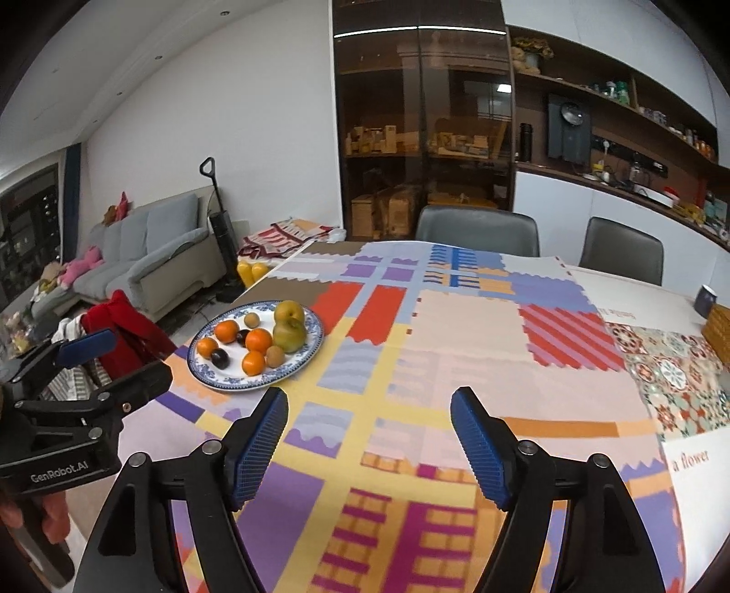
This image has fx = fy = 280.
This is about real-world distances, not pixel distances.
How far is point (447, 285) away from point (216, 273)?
2.067m
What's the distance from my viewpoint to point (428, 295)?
0.509m
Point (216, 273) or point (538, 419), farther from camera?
point (216, 273)
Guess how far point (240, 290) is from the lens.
1.937m
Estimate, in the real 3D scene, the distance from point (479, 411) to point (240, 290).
2.108m
